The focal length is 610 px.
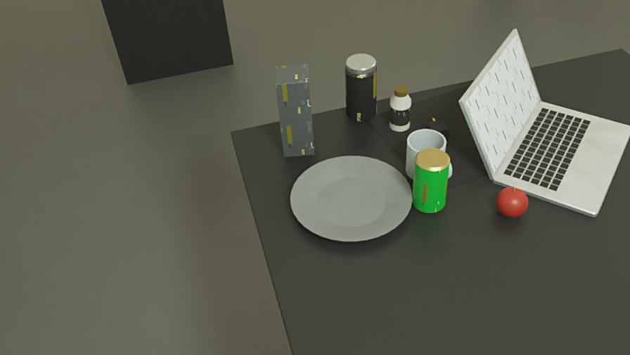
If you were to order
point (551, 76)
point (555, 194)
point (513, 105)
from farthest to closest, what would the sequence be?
point (551, 76), point (513, 105), point (555, 194)

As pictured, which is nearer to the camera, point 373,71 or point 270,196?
point 270,196

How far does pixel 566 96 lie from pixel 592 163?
0.260 m

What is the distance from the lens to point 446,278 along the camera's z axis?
1.112m

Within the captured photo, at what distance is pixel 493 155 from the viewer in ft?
4.201

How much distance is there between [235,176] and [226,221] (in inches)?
10.36

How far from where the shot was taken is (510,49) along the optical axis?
136.3 cm

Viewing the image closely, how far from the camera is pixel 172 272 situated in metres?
2.250

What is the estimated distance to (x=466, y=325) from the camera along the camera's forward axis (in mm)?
1038

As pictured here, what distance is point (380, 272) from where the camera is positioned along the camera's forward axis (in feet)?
3.713

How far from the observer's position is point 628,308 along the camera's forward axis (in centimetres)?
104.4

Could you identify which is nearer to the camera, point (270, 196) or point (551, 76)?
point (270, 196)

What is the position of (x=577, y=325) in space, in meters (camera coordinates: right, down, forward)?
(0.440, 0.247, 1.026)

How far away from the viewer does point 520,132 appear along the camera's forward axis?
1.379 meters

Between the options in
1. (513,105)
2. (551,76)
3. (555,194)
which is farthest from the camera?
(551,76)

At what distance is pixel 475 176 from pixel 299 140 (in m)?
0.389

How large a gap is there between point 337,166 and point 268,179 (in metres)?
0.153

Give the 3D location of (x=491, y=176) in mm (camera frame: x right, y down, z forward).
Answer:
(368, -2, 1278)

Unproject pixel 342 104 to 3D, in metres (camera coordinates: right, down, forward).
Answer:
(0.131, -0.351, 2.955)

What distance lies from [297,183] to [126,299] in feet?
3.818

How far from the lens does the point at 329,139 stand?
1426 millimetres

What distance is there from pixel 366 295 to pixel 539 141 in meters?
0.562

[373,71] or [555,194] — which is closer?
[555,194]
